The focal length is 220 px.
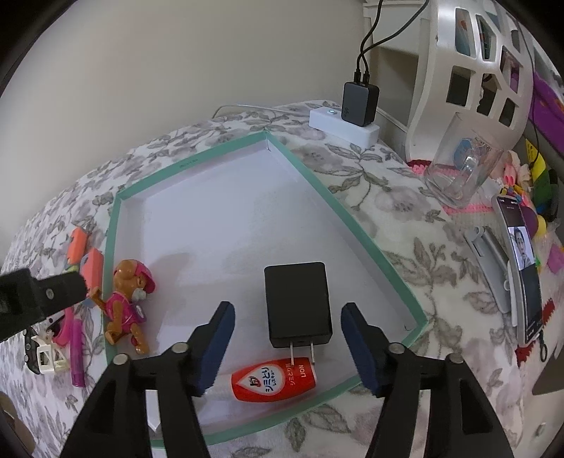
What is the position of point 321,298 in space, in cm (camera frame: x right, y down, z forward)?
(2.2, 3.1, 13.2)

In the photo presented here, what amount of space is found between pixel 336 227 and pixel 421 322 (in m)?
0.113

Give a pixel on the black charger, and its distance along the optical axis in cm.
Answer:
(298, 302), 13.1 cm

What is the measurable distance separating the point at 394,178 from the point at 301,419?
280 millimetres

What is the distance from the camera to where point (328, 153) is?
0.282 meters

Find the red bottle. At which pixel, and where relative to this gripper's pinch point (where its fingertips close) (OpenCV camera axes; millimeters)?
(273, 382), offset (-9, 45, -15)

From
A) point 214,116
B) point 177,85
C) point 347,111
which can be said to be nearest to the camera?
point 347,111

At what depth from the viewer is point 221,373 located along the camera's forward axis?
136mm

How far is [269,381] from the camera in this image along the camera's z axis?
0.115 meters

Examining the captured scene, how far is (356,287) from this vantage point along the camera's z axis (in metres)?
0.167

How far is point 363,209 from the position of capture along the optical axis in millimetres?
217

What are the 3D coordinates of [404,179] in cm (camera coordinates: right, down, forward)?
(15.7, -9.2, 24.6)

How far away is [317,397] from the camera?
112 millimetres

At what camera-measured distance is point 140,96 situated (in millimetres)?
315

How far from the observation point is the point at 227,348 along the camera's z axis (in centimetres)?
14.7

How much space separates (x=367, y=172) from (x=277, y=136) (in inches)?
6.16

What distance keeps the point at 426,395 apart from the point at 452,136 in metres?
0.289

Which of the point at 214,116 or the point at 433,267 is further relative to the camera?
the point at 214,116

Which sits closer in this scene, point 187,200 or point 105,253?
point 105,253
